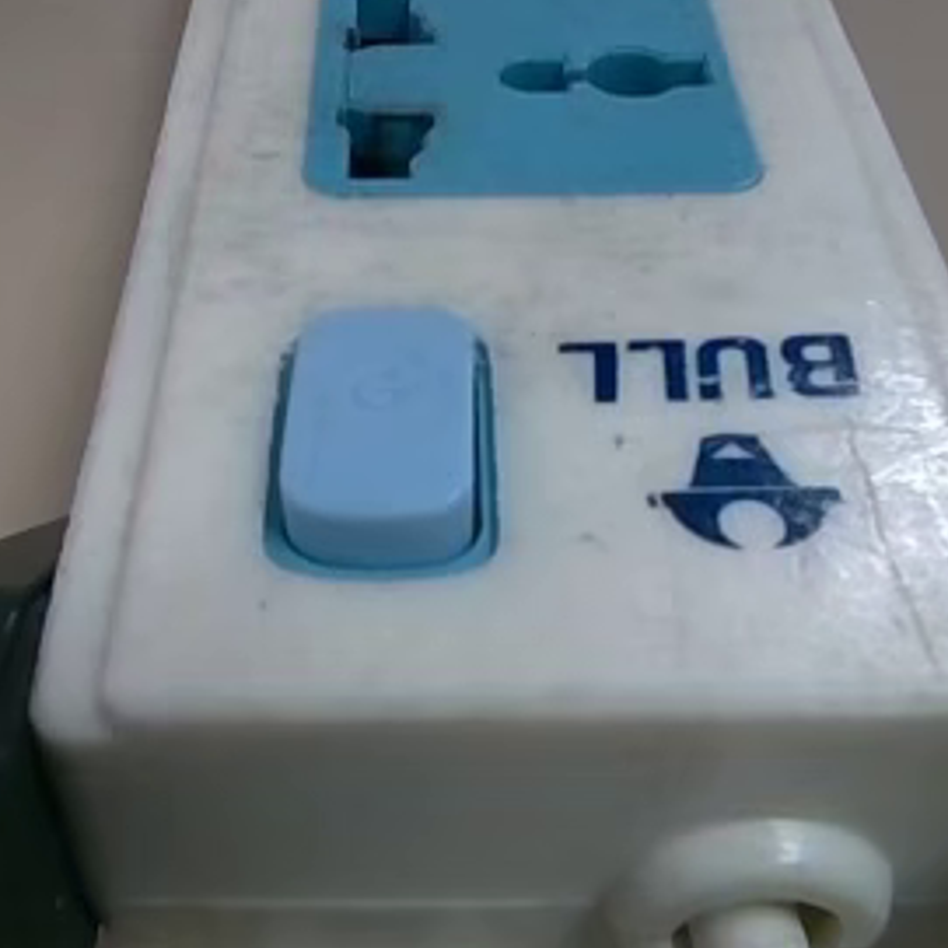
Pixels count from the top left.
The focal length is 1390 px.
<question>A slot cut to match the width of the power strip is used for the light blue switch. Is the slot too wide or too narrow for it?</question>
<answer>too wide</answer>
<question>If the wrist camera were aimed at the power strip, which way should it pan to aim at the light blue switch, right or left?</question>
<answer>left</answer>
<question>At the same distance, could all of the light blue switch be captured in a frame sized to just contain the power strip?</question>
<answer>yes</answer>
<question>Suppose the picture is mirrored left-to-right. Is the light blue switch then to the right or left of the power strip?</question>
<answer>right</answer>
